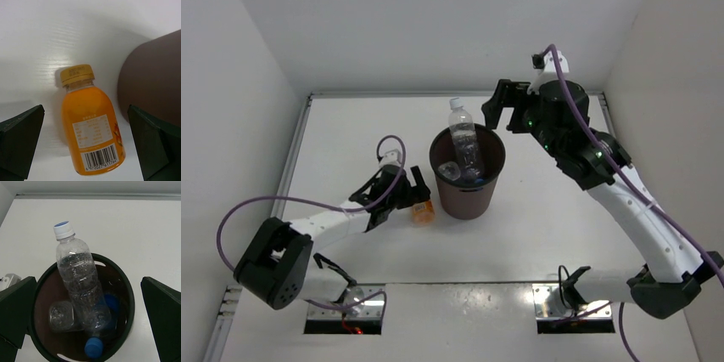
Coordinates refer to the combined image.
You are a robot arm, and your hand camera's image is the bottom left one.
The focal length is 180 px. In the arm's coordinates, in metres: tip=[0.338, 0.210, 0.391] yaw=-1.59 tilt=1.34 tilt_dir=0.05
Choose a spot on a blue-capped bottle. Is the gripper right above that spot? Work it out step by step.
Blue-capped bottle: pixel (93, 347)
Spot straight below the gripper: (132, 326)
Error right in the image ≈ -0.053 m
Error up in the image ≈ -0.050 m
Image right, in the arm's axes = (cos(yaw), sin(yaw)) = (cos(-1.59), sin(-1.59)) = (-0.019, -1.000)
Image up, in the arm's axes = (-sin(yaw), cos(yaw)) = (1.000, -0.019)
Move = error right * image right + error up * image up = -0.053 * (-0.019, -1.000) + (-0.050) * (1.000, -0.019) = (-0.049, 0.054) m
New position = tip + move = (0.338, 0.210) + (-0.049, 0.054) = (0.289, 0.264) m
Distance to move = sqrt((-0.049)^2 + 0.054^2) = 0.073 m
Lined up (within 0.02 m)? 0.073 >= 0.02, so no
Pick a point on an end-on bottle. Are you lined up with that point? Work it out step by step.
End-on bottle: pixel (61, 315)
Spot straight below the gripper: (132, 326)
Error right in the image ≈ -0.120 m
Error up in the image ≈ 0.007 m
Image right, in the arm's axes = (cos(yaw), sin(yaw)) = (cos(-1.59), sin(-1.59)) = (-0.019, -1.000)
Image up, in the arm's axes = (-sin(yaw), cos(yaw)) = (1.000, -0.019)
Move = error right * image right + error up * image up = -0.120 * (-0.019, -1.000) + 0.007 * (1.000, -0.019) = (0.009, 0.120) m
New position = tip + move = (0.338, 0.210) + (0.009, 0.120) = (0.347, 0.330) m
Distance to move = sqrt(0.009^2 + 0.120^2) = 0.120 m
Lined up (within 0.02 m)? 0.120 >= 0.02, so no
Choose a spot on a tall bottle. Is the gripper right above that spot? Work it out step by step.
Tall bottle: pixel (76, 280)
Spot straight below the gripper: (132, 326)
Error right in the image ≈ -0.061 m
Error up in the image ≈ 0.050 m
Image right, in the arm's axes = (cos(yaw), sin(yaw)) = (cos(-1.59), sin(-1.59)) = (-0.019, -1.000)
Image up, in the arm's axes = (-sin(yaw), cos(yaw)) = (1.000, -0.019)
Move = error right * image right + error up * image up = -0.061 * (-0.019, -1.000) + 0.050 * (1.000, -0.019) = (0.051, 0.060) m
New position = tip + move = (0.338, 0.210) + (0.051, 0.060) = (0.389, 0.270) m
Distance to move = sqrt(0.051^2 + 0.060^2) = 0.079 m
Lined up (within 0.02 m)? 0.079 >= 0.02, so no
